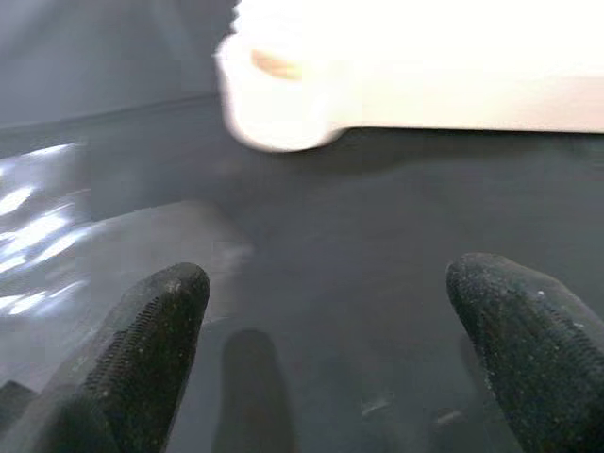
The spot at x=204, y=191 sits 18.2 cm from the camera.
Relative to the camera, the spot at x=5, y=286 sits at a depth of 13.8 cm.
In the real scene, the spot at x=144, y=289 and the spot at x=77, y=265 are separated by 8.6 cm, point to point.
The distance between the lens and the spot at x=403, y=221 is 18.1 cm.
